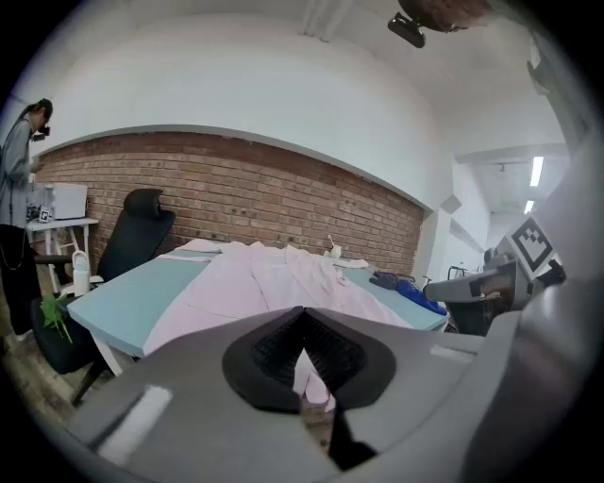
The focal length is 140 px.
When the surface at (199, 181) and the garment at (263, 282) are compared by camera distance, the farther is the surface at (199, 181).
The surface at (203, 303) appears at a camera distance of 9.3 in.
The Euclidean distance from the garment at (263, 282) to the surface at (226, 182) measures 28.6 in.
Measured from the camera, the surface at (270, 204) is 35.4 in away.
From where the picture was taken, the surface at (226, 182) is about 31.6 in away.
The surface at (172, 240) sits 29.3 in from the camera.
Relative to the camera, the surface at (267, 271) sits at a depth of 19.0 in.
